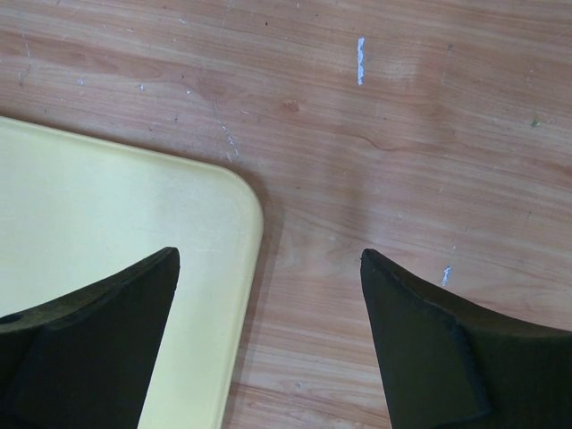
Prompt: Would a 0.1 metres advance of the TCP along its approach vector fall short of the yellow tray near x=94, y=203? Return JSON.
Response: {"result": false}

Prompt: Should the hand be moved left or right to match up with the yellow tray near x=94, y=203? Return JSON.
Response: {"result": "left"}

